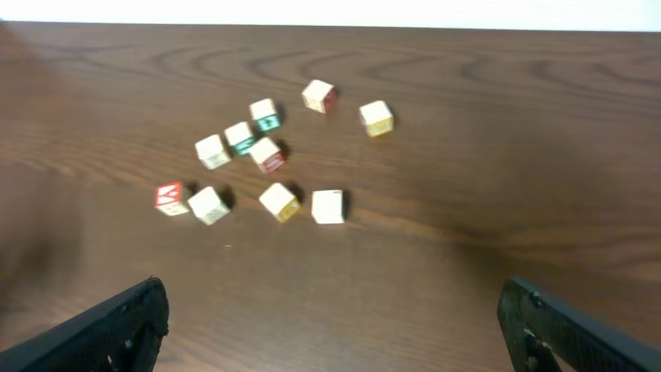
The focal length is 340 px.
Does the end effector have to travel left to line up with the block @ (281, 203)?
yes
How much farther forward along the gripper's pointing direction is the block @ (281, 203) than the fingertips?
27.1 cm
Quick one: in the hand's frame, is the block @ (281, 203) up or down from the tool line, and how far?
down 10.9 cm
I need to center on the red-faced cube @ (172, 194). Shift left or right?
left
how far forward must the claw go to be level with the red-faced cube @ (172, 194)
30.4 cm
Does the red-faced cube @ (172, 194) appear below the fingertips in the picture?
no
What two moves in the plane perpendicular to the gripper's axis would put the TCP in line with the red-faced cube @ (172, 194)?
left 19.6 cm, then down 11.5 cm
